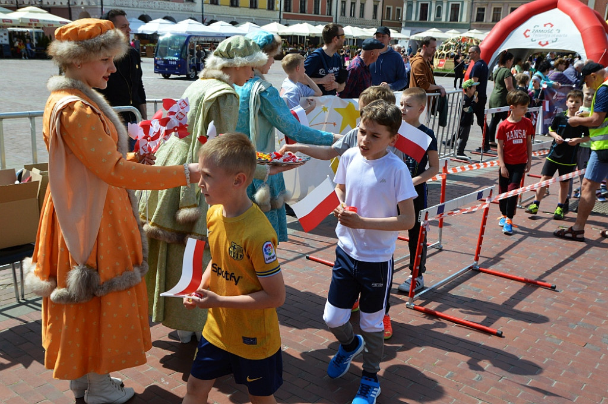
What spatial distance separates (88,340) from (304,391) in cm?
138

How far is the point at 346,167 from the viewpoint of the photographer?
3.64 metres

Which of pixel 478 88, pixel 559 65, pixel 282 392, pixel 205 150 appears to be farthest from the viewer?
pixel 559 65

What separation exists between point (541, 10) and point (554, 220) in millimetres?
12548

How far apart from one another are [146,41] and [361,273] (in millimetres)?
48135

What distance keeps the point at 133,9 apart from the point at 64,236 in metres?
57.7

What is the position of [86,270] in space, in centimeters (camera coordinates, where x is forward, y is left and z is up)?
(289, 113, -35)

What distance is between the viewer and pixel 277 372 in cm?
269

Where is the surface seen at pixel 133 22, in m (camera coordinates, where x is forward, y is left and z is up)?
(44.41, 13.58, 14.34)

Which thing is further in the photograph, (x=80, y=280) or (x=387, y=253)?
(x=387, y=253)

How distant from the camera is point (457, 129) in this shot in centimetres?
1115

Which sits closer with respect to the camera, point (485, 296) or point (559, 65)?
point (485, 296)

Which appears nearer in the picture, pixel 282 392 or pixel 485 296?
pixel 282 392

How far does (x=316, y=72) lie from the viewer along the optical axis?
750 centimetres

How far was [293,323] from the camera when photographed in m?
4.48

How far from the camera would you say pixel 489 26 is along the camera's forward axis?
7700cm

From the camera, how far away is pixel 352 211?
10.7 feet

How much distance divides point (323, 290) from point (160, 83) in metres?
22.0

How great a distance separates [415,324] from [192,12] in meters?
61.4

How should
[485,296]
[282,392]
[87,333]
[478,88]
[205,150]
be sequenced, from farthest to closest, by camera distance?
[478,88]
[485,296]
[282,392]
[87,333]
[205,150]

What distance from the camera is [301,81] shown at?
699cm

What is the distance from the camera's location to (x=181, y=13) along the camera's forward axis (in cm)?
5959

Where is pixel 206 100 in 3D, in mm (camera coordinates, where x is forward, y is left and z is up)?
(3537, 617, 647)
